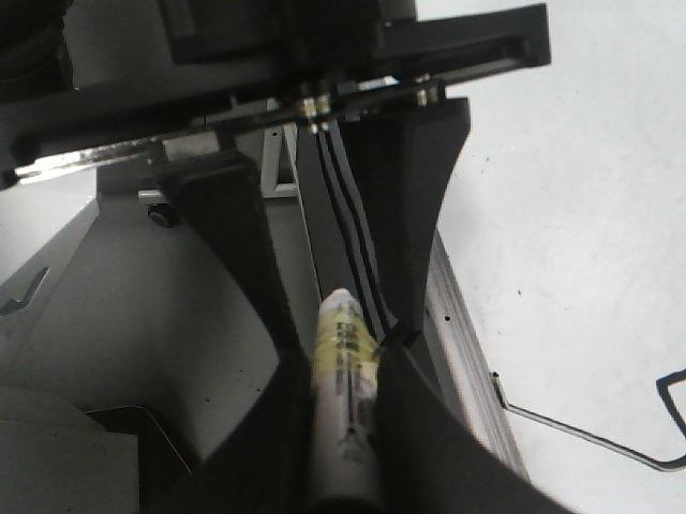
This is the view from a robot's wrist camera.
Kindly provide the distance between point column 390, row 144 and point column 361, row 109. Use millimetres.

Close to 20 millimetres.

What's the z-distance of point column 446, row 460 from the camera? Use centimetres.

7.2 centimetres from the camera.

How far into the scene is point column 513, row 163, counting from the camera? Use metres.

Around 0.293 metres.

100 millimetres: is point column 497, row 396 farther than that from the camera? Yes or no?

Yes.

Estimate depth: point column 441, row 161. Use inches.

Its depth is about 6.5 inches.

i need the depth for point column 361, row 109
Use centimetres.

Approximately 14.9 centimetres.

